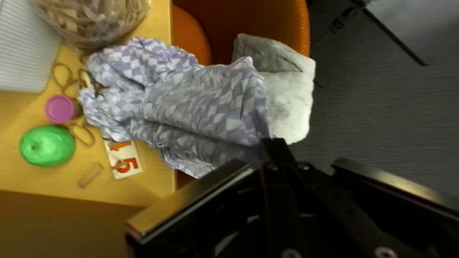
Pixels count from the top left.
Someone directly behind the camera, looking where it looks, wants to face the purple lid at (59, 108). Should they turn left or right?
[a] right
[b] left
[b] left
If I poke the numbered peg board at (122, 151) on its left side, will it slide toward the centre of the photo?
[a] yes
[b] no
[a] yes
